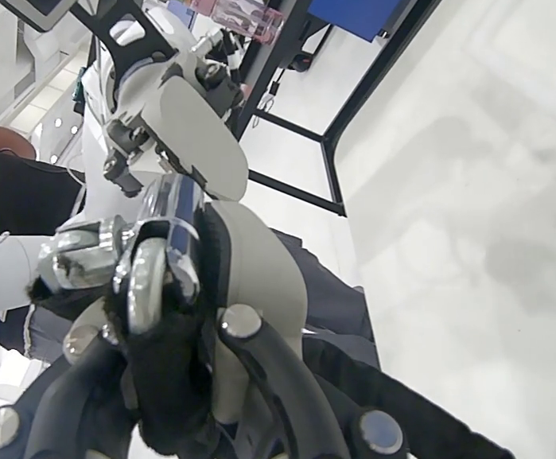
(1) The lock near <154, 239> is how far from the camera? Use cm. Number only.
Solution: 8.6
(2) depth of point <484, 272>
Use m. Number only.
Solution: 0.347
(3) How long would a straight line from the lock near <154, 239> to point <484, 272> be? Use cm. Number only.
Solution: 33.1
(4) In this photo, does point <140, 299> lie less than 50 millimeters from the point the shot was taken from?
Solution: no
